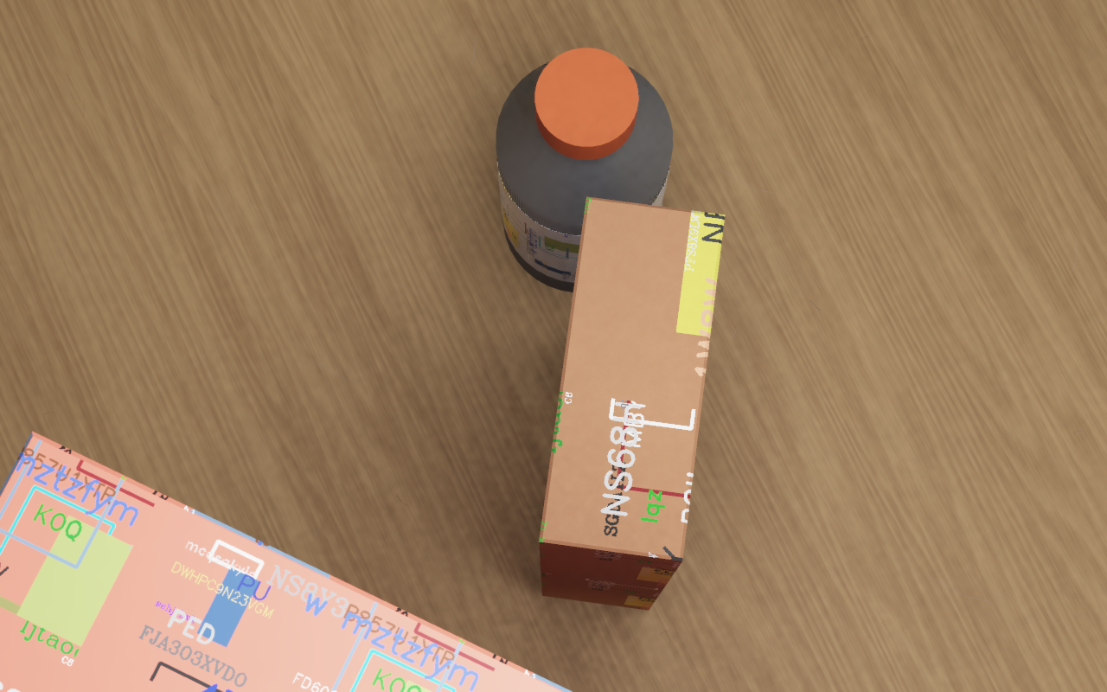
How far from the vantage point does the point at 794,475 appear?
673mm

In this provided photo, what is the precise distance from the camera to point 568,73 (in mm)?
565

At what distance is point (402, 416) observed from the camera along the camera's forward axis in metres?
0.68

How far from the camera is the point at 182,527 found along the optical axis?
0.35 meters

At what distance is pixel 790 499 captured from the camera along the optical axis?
671mm

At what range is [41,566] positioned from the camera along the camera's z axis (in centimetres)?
34.9

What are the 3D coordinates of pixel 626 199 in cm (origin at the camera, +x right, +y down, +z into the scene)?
(2.2, -4.5, 59.3)

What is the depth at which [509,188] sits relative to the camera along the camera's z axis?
60.3cm

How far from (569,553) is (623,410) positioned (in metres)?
0.04

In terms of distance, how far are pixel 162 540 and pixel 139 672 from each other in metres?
0.02

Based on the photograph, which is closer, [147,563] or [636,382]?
[147,563]

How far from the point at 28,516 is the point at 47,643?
2.3 centimetres

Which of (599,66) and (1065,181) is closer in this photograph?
(599,66)

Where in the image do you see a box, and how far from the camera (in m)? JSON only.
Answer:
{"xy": [629, 403], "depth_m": 0.498}

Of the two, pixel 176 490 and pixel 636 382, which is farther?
pixel 176 490

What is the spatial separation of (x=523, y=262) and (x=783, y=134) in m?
0.10

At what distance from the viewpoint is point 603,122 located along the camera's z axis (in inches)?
22.14

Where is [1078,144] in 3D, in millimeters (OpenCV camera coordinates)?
(187, -72, 697)
